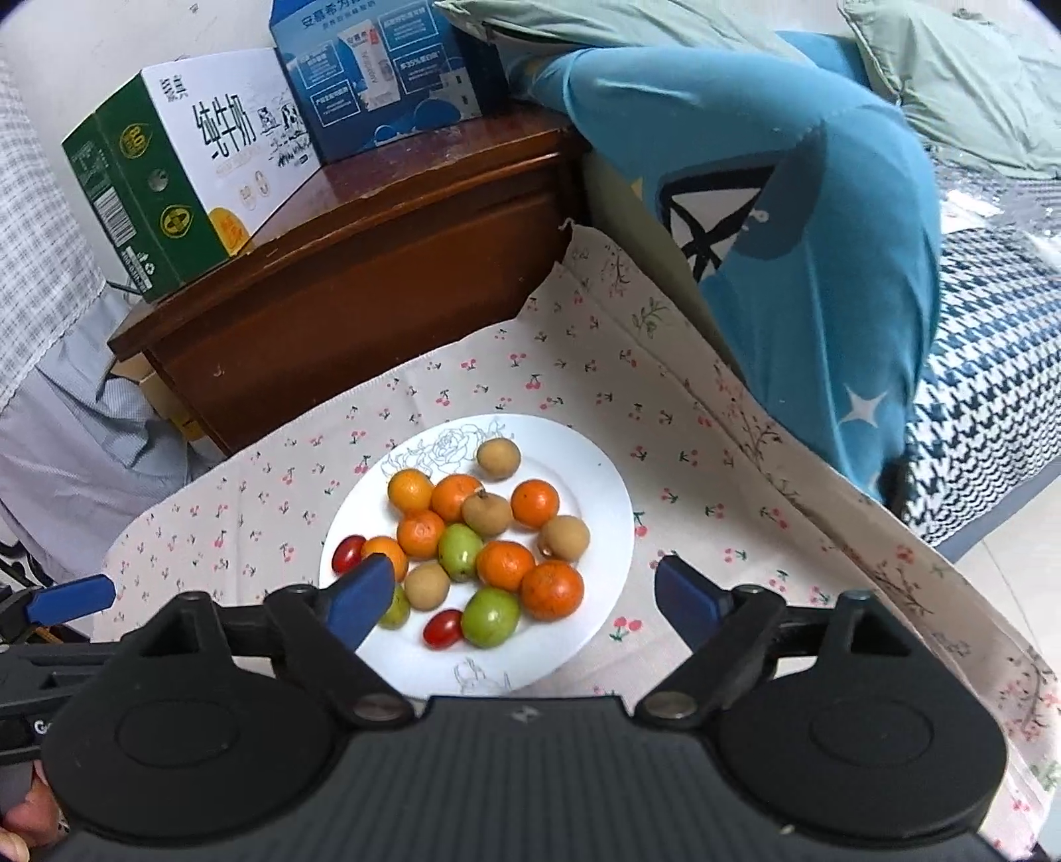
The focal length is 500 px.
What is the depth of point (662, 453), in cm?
32.1
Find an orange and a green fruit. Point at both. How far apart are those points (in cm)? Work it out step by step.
Orange: at (502, 563), depth ≈ 26.2 cm
Green fruit: at (491, 615), depth ≈ 24.6 cm
Gap in the image plane ≈ 2.5 cm
Depth gap = 26.2 - 24.6 = 1.6 cm
Straight-line distance = sqrt(gap in the image plane^2 + depth gap^2) = sqrt(2.5^2 + 1.6^2) = 3.0 cm
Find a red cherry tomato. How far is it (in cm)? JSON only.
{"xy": [443, 626], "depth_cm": 25.9}
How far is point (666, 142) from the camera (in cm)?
21.9
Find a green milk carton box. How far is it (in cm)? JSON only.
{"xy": [200, 148], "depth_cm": 30.1}
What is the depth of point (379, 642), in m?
0.270
